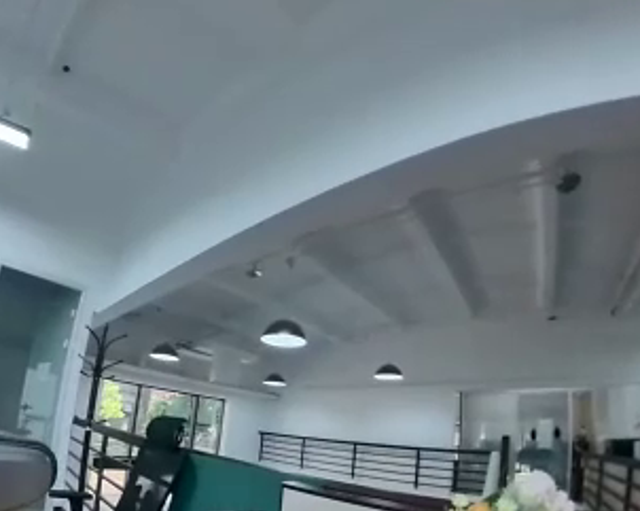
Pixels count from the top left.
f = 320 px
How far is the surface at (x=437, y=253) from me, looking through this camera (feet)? 13.6 feet
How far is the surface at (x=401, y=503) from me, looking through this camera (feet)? 2.2 feet
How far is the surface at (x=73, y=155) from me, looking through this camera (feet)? 8.7 feet
